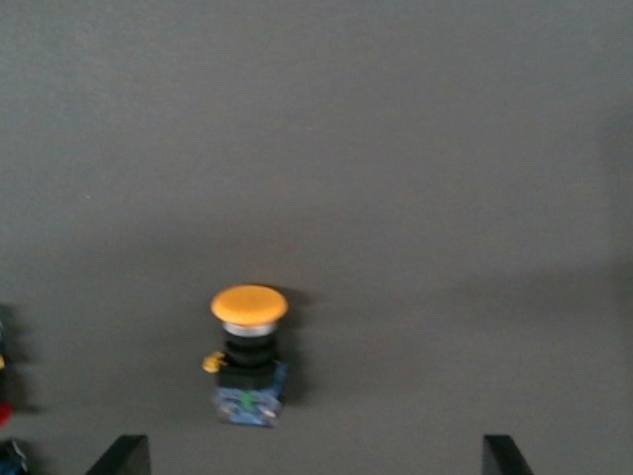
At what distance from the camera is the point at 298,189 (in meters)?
0.308

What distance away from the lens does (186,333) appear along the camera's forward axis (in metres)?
0.342

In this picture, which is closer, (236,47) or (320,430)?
(236,47)

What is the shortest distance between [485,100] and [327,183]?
0.299 feet

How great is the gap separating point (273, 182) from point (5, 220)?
0.160 meters

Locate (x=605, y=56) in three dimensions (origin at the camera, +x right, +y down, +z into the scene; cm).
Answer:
(14.0, -8.7, 26.8)

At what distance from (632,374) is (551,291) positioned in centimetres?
7.1

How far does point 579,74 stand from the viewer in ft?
0.892

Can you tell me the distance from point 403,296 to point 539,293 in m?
0.075

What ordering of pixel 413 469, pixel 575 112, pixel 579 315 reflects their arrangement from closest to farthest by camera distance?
pixel 575 112 → pixel 579 315 → pixel 413 469

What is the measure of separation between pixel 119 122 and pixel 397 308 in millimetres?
183

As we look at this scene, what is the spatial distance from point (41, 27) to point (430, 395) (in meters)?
0.293

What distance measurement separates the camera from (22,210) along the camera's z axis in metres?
0.332

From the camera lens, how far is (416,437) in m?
0.343

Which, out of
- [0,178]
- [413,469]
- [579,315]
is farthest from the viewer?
[413,469]

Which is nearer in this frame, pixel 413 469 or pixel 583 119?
pixel 583 119

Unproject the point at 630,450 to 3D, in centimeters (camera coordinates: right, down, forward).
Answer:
(18.9, 12.8, 32.6)

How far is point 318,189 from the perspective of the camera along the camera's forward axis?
1.005 ft

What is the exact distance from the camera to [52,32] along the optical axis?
0.986ft

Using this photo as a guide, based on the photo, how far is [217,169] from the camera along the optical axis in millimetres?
310

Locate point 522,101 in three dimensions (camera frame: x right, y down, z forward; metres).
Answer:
(0.103, -0.068, 0.279)

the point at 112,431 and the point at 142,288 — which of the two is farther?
the point at 112,431

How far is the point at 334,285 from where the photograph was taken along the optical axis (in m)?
0.322
